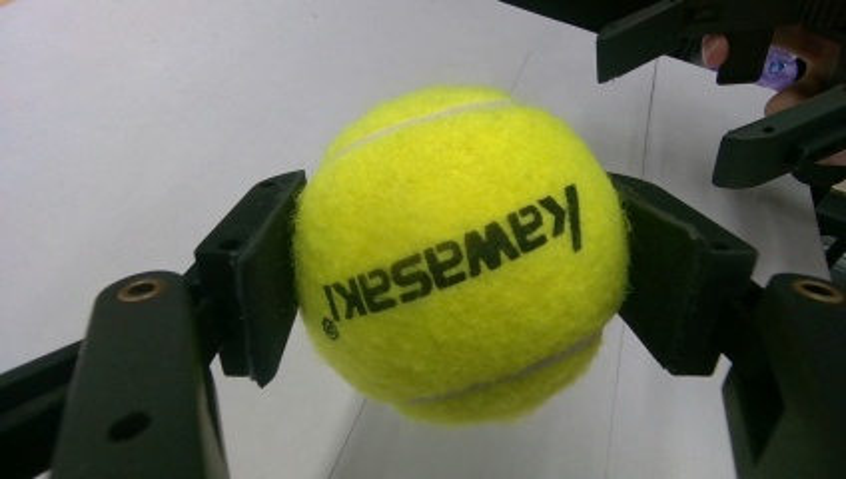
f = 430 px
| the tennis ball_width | 0.05m |
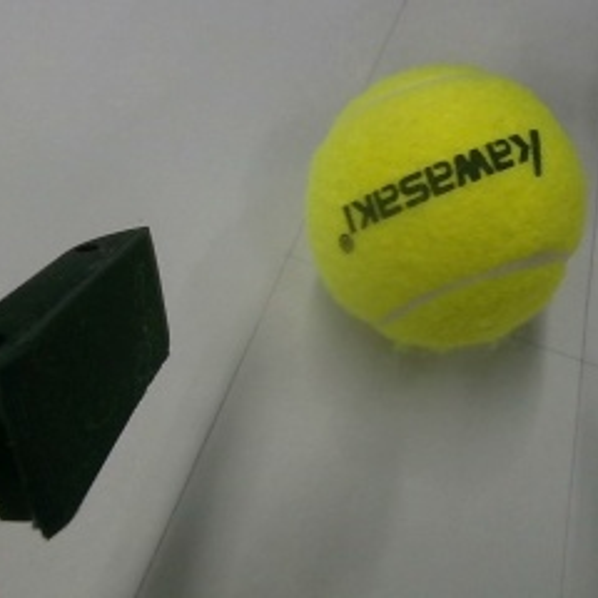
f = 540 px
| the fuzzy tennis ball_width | 0.06m |
